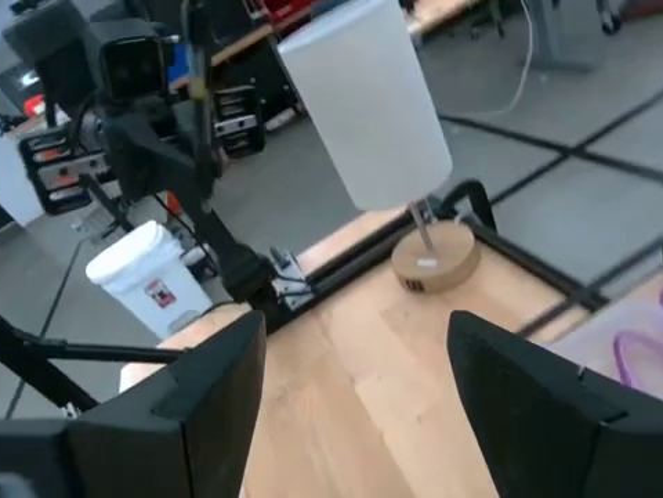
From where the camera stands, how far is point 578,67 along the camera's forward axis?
289.2cm

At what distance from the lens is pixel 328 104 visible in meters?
0.553

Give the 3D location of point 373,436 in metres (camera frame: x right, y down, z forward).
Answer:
(0.052, 0.234, 0.559)

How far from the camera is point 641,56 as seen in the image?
105.67 inches

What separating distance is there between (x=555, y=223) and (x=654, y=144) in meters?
0.616

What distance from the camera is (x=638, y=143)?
2114mm

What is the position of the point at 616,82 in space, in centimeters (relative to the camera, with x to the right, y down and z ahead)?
(161.5, -94.4, 258.7)

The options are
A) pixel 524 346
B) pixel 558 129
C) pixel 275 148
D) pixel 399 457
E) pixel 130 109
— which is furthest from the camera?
pixel 275 148

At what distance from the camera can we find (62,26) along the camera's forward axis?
327 millimetres

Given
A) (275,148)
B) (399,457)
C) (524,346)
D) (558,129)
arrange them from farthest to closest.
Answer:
1. (275,148)
2. (558,129)
3. (399,457)
4. (524,346)

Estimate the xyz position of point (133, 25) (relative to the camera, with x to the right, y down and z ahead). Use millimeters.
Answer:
(-147, -165, 323)

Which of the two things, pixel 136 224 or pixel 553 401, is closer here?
pixel 553 401

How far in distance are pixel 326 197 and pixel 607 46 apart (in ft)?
6.775

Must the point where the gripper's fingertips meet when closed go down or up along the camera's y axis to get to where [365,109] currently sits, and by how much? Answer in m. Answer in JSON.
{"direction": "up", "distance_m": 0.188}

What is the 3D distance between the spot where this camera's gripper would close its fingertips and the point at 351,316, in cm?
64.7

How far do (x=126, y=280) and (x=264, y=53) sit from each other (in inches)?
107.91

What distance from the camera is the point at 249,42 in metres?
3.932

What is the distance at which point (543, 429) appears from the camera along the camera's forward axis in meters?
0.070

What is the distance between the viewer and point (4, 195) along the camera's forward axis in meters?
4.858

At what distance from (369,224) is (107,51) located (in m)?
0.665

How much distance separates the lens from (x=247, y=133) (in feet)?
1.271

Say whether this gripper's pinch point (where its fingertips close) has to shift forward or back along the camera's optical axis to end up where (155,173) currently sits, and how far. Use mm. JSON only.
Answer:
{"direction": "forward", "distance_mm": 195}

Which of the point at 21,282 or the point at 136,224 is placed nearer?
the point at 136,224

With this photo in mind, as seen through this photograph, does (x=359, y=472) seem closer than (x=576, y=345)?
No

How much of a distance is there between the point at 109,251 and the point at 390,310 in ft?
6.546

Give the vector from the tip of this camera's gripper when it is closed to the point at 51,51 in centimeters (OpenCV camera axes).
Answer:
(-21.9, -17.0, 22.0)

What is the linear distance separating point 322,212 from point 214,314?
201.2cm
